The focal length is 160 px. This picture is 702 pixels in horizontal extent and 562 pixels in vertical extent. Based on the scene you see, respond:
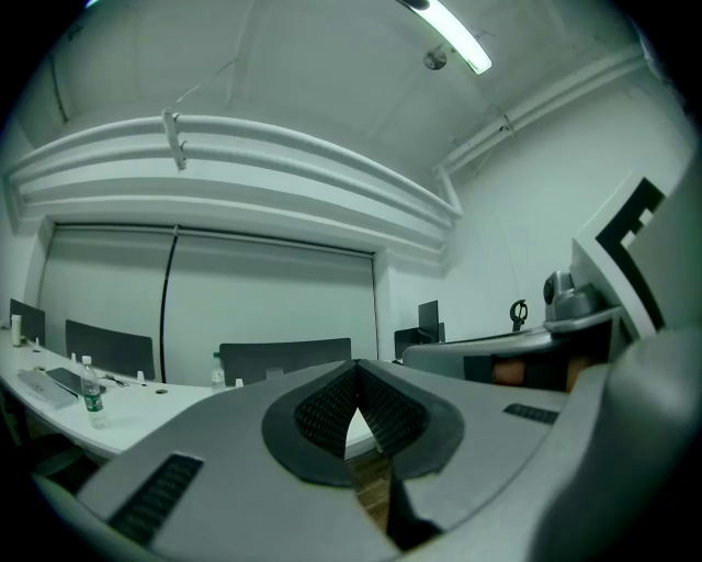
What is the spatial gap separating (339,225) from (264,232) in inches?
24.20

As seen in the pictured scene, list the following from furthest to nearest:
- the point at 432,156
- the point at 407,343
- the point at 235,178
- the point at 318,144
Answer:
the point at 432,156 → the point at 407,343 → the point at 235,178 → the point at 318,144

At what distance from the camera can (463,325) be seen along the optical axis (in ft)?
5.685

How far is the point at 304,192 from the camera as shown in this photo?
1.159 meters

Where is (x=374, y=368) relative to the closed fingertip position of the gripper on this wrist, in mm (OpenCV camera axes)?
(6, 4, -12)

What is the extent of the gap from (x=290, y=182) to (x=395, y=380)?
4.596 ft

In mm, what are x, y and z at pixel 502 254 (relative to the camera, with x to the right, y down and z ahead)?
(1657, -274, 1449)

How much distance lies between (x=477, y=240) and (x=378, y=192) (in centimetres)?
143.4

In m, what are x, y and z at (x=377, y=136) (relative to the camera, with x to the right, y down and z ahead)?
(0.316, -1.776, 1.682)

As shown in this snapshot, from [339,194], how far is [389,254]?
2.365ft

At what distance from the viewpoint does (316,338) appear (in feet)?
4.144

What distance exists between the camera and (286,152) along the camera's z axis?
1206 millimetres

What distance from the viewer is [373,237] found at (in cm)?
152.4

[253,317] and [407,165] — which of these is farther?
[407,165]

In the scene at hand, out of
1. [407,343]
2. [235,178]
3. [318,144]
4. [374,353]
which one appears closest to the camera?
[318,144]

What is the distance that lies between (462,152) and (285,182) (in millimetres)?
1989

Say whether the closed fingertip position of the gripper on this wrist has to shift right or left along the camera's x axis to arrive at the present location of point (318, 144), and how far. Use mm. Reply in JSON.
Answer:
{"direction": "left", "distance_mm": 193}

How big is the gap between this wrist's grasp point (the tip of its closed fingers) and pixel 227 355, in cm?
97.5

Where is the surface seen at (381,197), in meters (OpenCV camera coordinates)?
(0.220, -0.630, 1.187)

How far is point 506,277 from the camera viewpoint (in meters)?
1.407

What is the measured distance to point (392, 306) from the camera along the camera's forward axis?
1.438m

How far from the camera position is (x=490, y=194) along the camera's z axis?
5.097 feet

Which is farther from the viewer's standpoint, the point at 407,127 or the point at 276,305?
the point at 407,127

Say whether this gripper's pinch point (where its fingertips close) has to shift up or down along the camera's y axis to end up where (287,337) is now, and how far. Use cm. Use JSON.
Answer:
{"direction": "down", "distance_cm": 38.7}

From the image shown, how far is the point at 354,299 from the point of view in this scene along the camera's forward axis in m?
1.521

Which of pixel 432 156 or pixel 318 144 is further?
pixel 432 156

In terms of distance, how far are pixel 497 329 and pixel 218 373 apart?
2343mm
